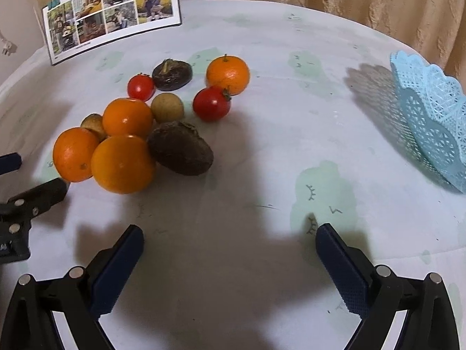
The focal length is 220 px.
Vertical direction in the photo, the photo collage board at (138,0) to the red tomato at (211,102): down.
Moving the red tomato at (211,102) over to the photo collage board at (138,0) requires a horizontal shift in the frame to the left.
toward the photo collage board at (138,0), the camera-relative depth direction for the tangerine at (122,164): farther
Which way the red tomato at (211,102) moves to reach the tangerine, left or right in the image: left.
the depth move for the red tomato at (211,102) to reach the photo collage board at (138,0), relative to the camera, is farther
